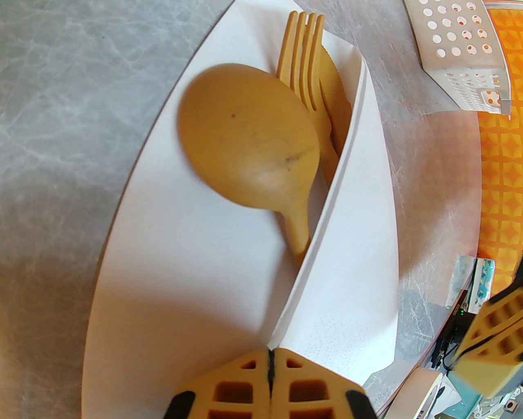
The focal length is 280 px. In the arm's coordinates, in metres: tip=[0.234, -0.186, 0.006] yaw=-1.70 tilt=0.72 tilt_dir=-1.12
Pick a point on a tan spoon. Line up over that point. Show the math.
Tan spoon: pixel (250, 135)
Spot straight below the gripper: (248, 344)
Error right in the image ≈ -0.011 m
Error up in the image ≈ 0.068 m
Image right, in the arm's axes = (cos(yaw), sin(yaw)) = (cos(-1.70), sin(-1.70)) = (-0.129, -0.992)
Image up, in the arm's axes = (-sin(yaw), cos(yaw)) = (0.992, -0.129)
Move = error right · image right + error up · image up = -0.011 · (-0.129, -0.992) + 0.068 · (0.992, -0.129) = (0.069, 0.002) m
New position = tip + move = (0.234, -0.186) + (0.069, 0.002) = (0.303, -0.184) m
Length of the move = √(0.069² + 0.002²) = 0.069 m
Lined up already (within 0.02 m)? 0.069 ≥ 0.02, so no
